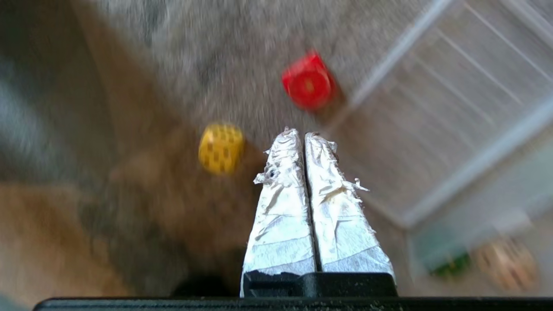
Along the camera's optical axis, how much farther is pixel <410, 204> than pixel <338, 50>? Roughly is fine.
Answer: About 6 cm.
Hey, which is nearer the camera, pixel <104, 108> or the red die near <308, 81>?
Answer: The red die near <308, 81>.
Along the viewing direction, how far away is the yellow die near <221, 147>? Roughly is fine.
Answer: About 36 cm.
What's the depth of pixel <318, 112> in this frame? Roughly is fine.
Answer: About 37 cm.
